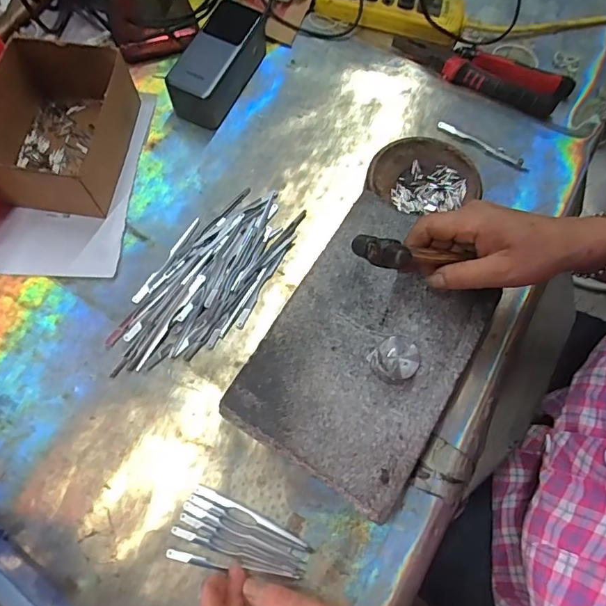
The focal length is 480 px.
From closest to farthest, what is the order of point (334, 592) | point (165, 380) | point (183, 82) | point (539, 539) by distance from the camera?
1. point (539, 539)
2. point (334, 592)
3. point (165, 380)
4. point (183, 82)

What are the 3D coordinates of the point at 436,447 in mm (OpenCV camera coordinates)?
(119, 129, 423)

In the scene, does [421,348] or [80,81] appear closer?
[421,348]

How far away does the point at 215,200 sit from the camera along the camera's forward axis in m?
0.490

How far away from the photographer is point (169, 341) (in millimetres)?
441

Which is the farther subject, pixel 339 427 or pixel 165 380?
pixel 165 380

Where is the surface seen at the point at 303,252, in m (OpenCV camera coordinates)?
(0.000, -0.051, 0.478)

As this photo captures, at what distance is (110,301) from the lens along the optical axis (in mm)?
448

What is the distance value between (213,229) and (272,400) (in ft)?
0.634

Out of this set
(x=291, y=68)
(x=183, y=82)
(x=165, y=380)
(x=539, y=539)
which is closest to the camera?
(x=539, y=539)

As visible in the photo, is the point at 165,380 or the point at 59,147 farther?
the point at 59,147

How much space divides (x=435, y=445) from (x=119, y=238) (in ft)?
1.171

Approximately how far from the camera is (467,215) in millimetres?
361

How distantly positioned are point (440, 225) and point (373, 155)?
0.630 ft

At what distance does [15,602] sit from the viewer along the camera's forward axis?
307 millimetres

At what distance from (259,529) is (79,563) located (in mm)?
145

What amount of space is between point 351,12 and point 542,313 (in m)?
0.421

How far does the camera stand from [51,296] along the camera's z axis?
450 mm

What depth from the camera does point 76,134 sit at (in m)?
0.507

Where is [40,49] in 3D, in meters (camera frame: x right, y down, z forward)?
(-0.258, -0.249, 0.468)

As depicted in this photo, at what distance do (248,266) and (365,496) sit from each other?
0.751 feet

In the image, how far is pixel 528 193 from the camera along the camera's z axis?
51.5cm

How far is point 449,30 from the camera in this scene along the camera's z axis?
57.6cm
